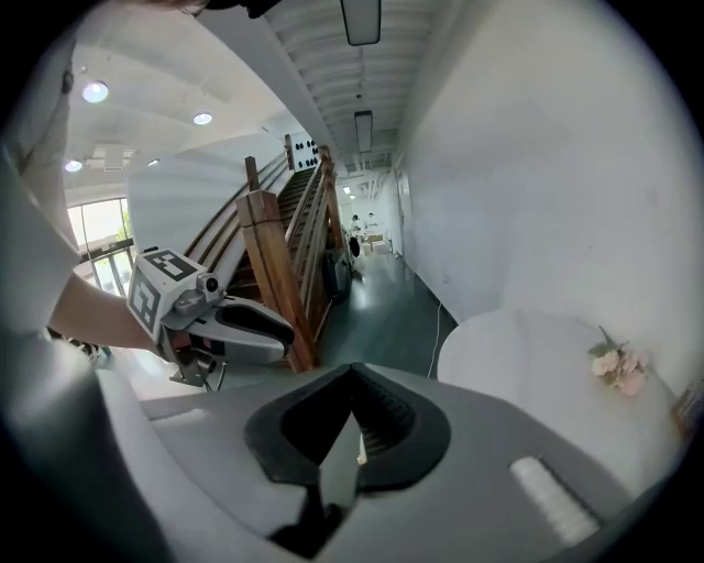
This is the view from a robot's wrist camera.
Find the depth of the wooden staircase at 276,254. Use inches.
Around 30.1 inches.

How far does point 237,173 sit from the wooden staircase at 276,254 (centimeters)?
About 264.7 centimeters, straight-line.

